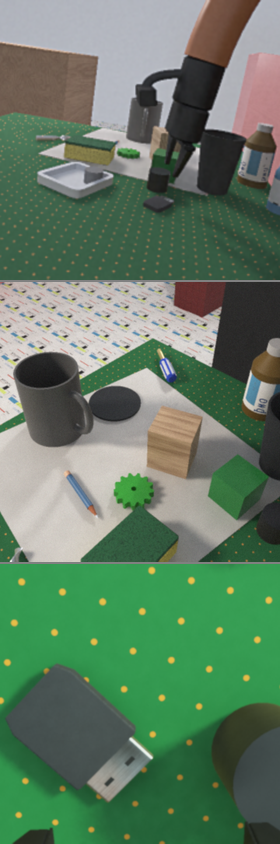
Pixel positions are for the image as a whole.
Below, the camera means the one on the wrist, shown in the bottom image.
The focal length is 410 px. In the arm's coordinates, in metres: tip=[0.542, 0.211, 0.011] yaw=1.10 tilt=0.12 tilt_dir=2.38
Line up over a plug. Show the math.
Plug: pixel (78, 733)
Spot straight below the gripper: (141, 768)
Offset right in the picture: about -0.022 m
Offset up in the picture: about 0.017 m
Picture right, in the arm's axes = (cos(yaw), sin(yaw)) = (cos(1.10), sin(1.10)) = (0.454, 0.891)
Picture up, in the arm's axes = (-sin(yaw), cos(yaw)) = (-0.891, 0.454)
Move = offset right * picture right + offset up * picture up = -0.022 * (0.454, 0.891) + 0.017 * (-0.891, 0.454) = (-0.025, -0.012) m
Goal = tip + move = (0.542, 0.211) + (-0.025, -0.012) = (0.517, 0.199) m
Length of the move = sqrt((-0.025)^2 + (-0.012)^2) = 0.028 m
Lined up to begin with (within 0.02 m)? 0.028 >= 0.02, so no
